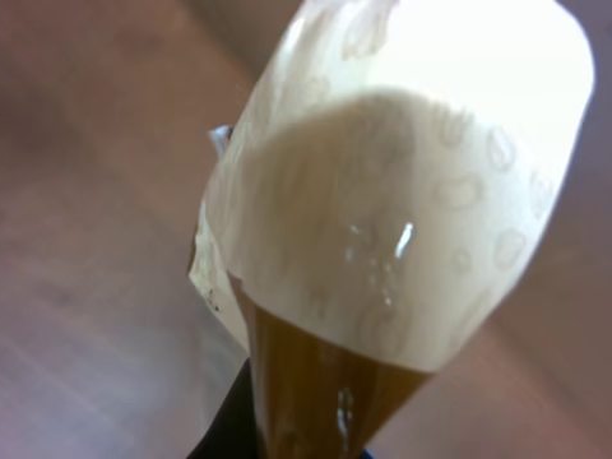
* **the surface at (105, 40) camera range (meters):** 0.388
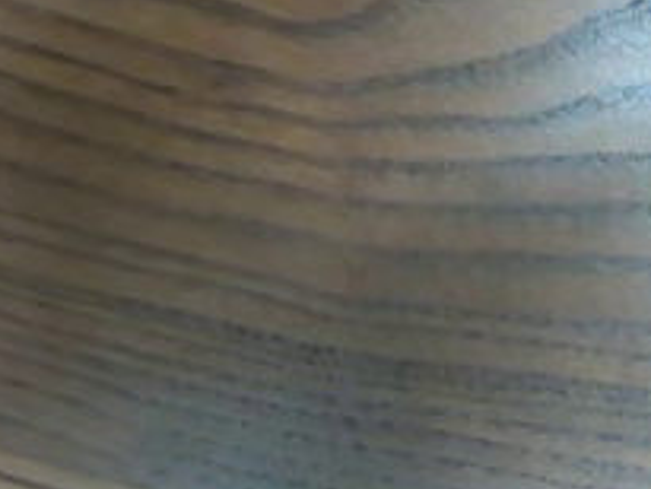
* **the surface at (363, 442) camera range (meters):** 0.202
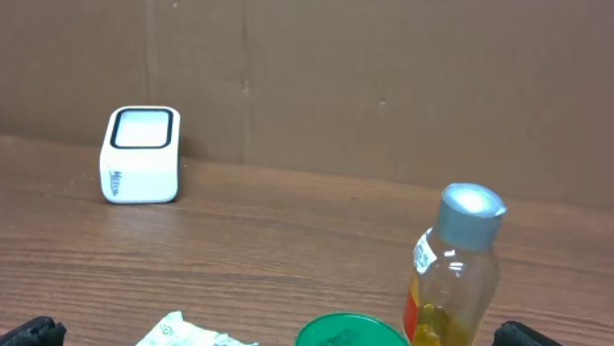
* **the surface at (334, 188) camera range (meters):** 0.590
